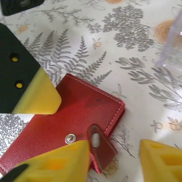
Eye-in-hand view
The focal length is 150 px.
1. How far left or right should I steer the arm to line up with the stud @ 69,139? Measure in cm. A rough figure will do.
4 cm left
2. Estimate depth: the stud @ 69,139. Measure in cm. A rough figure will do.
12 cm
